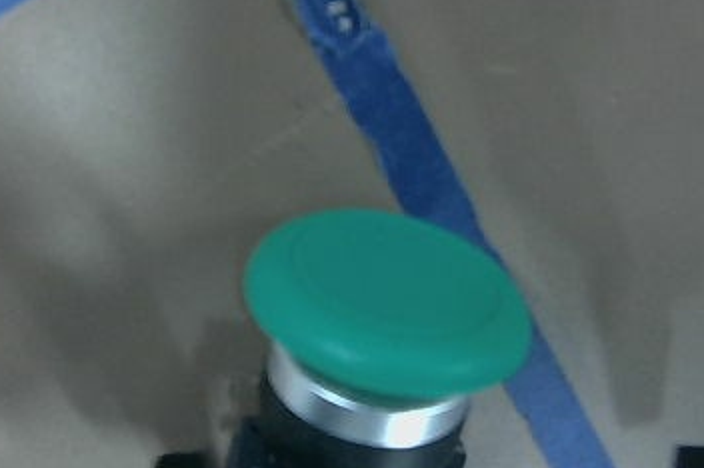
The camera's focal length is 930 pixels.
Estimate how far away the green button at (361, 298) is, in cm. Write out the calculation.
True size ≈ 3.9 cm
Edge pixels: (246, 271), (528, 337)
Size in the image = √((528 − 246)² + (337 − 271)²) = 290 px
Distance = focal length × true size / size in the image = 930 × 3.9 / 290 = 12.5 cm
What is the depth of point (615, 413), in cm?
16.1
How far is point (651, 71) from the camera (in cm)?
14.0
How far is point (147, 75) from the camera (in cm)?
13.3
